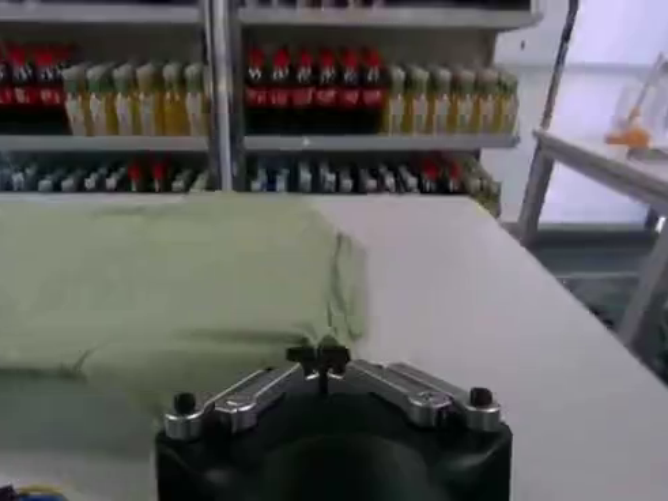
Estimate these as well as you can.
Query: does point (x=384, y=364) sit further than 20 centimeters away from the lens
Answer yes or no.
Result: yes
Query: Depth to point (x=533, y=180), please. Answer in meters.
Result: 1.380
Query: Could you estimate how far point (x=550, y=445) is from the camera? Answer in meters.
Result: 0.323
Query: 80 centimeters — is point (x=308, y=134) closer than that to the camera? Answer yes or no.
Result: no
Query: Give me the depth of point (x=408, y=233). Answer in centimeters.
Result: 64.5
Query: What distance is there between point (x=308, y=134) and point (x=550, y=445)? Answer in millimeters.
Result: 1229
